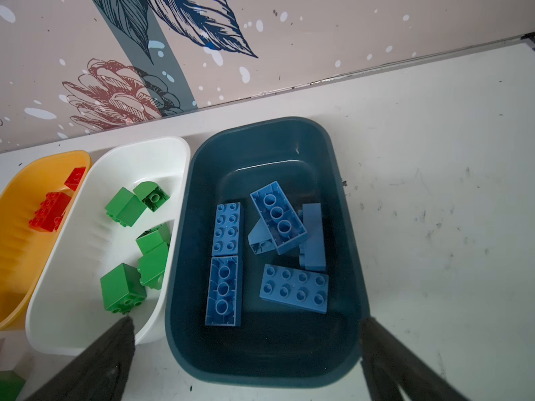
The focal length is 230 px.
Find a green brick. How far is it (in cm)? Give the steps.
Position in the image: (123, 290)
Opposite edges: (109, 272), (133, 307)
Span in the image = √((133 - 109)² + (307 - 272)²) = 42 px
Physical span ≈ 4.9 cm
Depth = focal length · physical span / span in the image = 230 · 4.9 / 42 = 26.8 cm
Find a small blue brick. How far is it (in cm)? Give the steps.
Position in the image: (296, 288)
Opposite edges: (261, 282), (327, 294)
Span in the image = √((327 - 261)² + (294 - 282)²) = 67 px
Physical span ≈ 6.3 cm
Depth = focal length · physical span / span in the image = 230 · 6.3 / 67 = 21.6 cm
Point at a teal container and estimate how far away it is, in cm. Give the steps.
Position in the image: (291, 347)
Opposite edges: (174, 246), (358, 255)
Span in the image = √((358 - 174)² + (255 - 246)²) = 184 px
Physical span ≈ 16.5 cm
Depth = focal length · physical span / span in the image = 230 · 16.5 / 184 = 20.6 cm
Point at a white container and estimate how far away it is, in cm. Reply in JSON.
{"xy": [67, 318], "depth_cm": 25.9}
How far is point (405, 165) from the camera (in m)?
0.274
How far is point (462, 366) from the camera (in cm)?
18.0
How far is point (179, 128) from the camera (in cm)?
42.8
